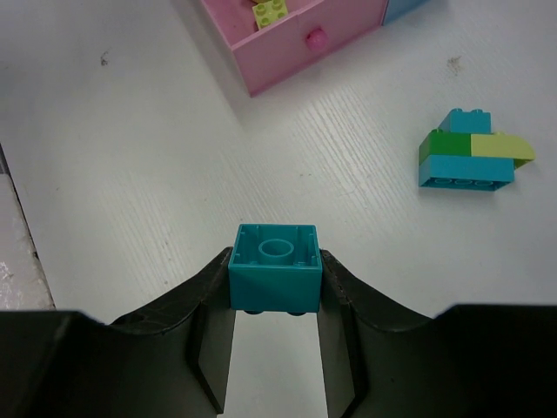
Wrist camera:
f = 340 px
Does a 2 centimetres opening suffice to grasp the teal lego @ (276, 266) across its width? No
Please tell me the depth of the teal lego @ (276, 266) as seen from the camera. About 11.5 centimetres
